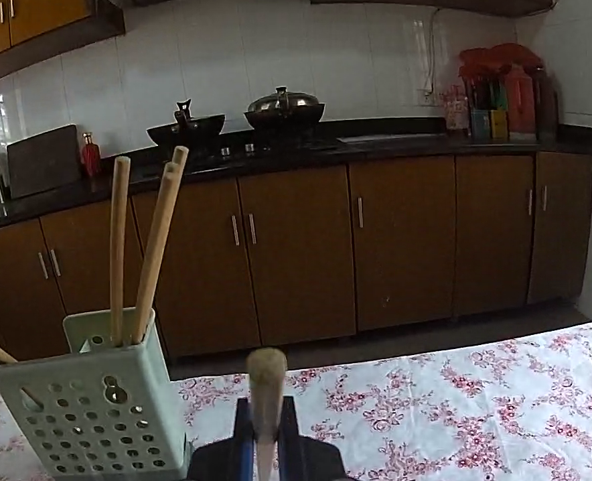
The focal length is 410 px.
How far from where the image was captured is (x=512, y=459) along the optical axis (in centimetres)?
27.9

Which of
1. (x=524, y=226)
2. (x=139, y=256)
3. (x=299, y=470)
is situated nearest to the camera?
(x=299, y=470)

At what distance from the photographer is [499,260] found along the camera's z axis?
61.73 inches

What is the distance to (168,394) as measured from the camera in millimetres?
288

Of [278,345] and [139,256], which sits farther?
[278,345]

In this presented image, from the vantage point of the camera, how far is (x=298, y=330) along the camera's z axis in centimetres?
157.4

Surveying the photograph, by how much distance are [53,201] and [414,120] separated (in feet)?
5.451

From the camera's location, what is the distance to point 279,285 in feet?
4.953

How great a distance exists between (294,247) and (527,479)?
4.086ft

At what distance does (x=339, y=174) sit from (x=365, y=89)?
0.726 m

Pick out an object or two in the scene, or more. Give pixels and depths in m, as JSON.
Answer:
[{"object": "green holder", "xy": [93, 410], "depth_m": 0.248}]

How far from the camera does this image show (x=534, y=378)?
382 millimetres

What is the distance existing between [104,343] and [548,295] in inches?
74.89

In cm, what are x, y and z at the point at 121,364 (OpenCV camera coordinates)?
(-11.3, 7.8, 24.1)

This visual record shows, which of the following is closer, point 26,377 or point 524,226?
point 26,377

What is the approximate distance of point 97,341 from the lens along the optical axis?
0.969 ft

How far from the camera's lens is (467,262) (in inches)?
61.38

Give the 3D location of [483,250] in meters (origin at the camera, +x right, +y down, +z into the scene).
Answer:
(0.756, 0.018, 1.548)
